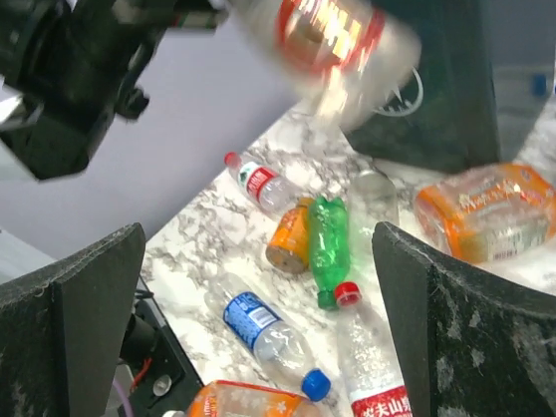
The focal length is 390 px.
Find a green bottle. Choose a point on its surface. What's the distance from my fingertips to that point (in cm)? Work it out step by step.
Where the fingertips would meet: pixel (256, 231), depth ~ 14.9 cm
Green bottle: pixel (327, 221), depth ~ 56.2 cm
Ahead = object depth - fingertip depth = 56.2 - 14.9 = 41.3 cm
Right of the fingertips ~ 8.5 cm
Down from the fingertips ~ 4.0 cm
Straight-line distance = sqrt(ahead**2 + right**2 + down**2) = sqrt(41.3**2 + 8.5**2 + 4.0**2) = 42.4 cm
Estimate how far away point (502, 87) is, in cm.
44.4
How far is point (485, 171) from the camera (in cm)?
50.3
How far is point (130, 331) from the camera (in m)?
0.580
